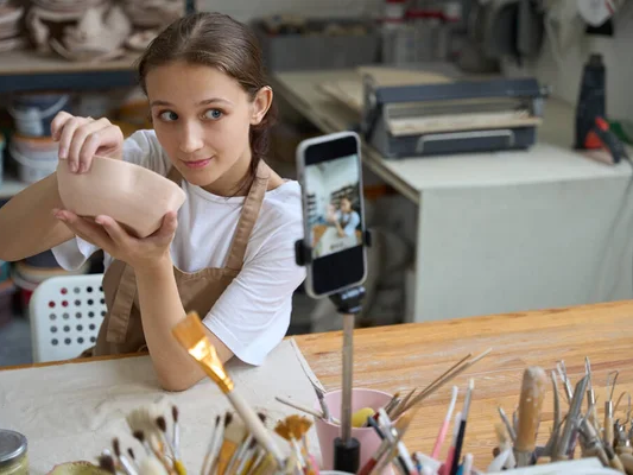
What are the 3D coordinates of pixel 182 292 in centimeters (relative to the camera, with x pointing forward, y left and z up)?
(134, 20, -8)

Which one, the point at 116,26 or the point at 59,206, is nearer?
the point at 59,206

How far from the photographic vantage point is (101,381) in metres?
1.25

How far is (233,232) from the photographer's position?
1369mm

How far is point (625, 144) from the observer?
2.47 meters

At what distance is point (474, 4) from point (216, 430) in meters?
2.69

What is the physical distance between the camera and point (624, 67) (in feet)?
8.60

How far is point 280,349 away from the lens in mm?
1345

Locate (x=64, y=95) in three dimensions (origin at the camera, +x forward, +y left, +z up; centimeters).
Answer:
(280, 77, 43)

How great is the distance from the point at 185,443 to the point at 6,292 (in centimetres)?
196

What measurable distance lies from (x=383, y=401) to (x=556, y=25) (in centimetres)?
217

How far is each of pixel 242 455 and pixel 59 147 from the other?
521mm

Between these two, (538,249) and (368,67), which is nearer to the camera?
(538,249)

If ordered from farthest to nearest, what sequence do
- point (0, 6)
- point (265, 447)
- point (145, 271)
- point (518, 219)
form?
point (0, 6) > point (518, 219) > point (145, 271) > point (265, 447)

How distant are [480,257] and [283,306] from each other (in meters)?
0.98

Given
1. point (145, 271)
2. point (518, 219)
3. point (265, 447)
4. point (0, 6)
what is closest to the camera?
point (265, 447)

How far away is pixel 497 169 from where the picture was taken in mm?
2246

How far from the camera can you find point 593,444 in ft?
2.89

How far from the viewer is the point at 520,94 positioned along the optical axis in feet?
7.66

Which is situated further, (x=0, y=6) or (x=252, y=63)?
(x=0, y=6)

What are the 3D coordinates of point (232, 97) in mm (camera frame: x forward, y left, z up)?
(1240, 114, 189)

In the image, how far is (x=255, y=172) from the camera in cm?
137

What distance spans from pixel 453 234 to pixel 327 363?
36.4 inches
